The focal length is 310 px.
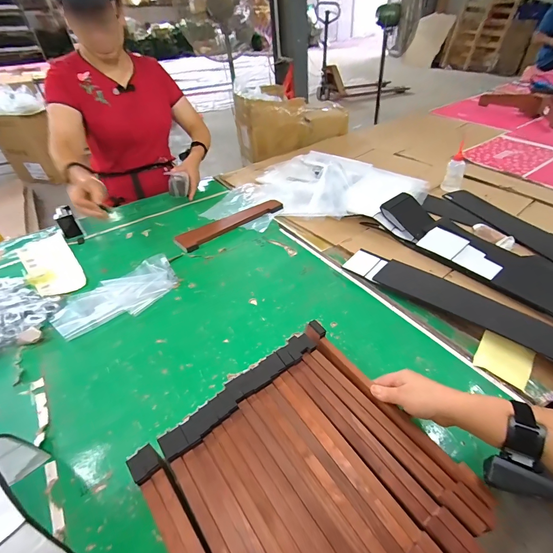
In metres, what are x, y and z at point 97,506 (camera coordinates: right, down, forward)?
(-0.243, 0.316, 0.434)

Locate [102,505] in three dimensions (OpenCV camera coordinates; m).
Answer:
(-0.237, 0.315, 0.434)

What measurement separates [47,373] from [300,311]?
1.652 feet

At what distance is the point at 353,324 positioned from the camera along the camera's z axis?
0.642 metres

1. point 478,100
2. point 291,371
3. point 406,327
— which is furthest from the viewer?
point 478,100

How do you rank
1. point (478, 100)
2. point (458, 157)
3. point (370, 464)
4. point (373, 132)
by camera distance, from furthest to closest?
1. point (478, 100)
2. point (373, 132)
3. point (458, 157)
4. point (370, 464)

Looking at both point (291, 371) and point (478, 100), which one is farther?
point (478, 100)

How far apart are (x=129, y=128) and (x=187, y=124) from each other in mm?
229

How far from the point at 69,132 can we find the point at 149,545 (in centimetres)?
114.9

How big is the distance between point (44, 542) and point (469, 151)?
1.558 m

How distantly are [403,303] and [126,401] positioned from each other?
1.891ft

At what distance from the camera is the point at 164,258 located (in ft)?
2.765

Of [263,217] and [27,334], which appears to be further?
[263,217]

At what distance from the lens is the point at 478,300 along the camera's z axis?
0.637 meters

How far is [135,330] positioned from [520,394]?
0.746 meters

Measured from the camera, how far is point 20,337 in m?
0.673

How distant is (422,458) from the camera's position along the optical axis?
395 mm

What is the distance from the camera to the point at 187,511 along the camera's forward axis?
36.8 cm

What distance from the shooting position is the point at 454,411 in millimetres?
375

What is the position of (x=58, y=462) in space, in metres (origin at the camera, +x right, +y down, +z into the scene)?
(-0.327, 0.281, 0.485)

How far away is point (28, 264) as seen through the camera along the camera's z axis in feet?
2.928

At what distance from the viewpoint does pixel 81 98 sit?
3.454 feet

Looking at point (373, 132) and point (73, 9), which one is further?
point (373, 132)
